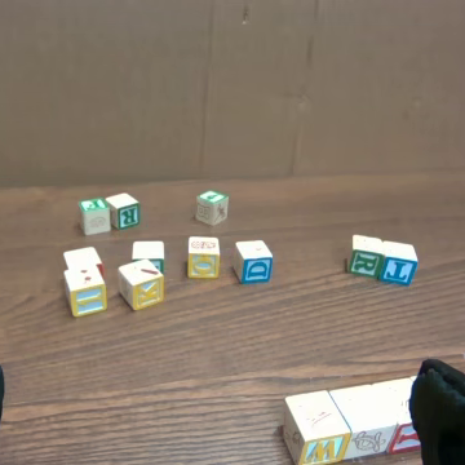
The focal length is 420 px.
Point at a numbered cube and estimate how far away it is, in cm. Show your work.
Pixel: (314, 428)
Endpoints: (283, 434), (345, 423)
Span in pixels = √((345 - 283)² + (434 - 423)²) = 63 px
True span ≈ 3.9 cm
Depth = focal length · true span / span in pixels = 420 · 3.9 / 63 = 26.0 cm
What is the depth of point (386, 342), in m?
0.351
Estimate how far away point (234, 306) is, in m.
0.386
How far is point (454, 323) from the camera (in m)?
0.376
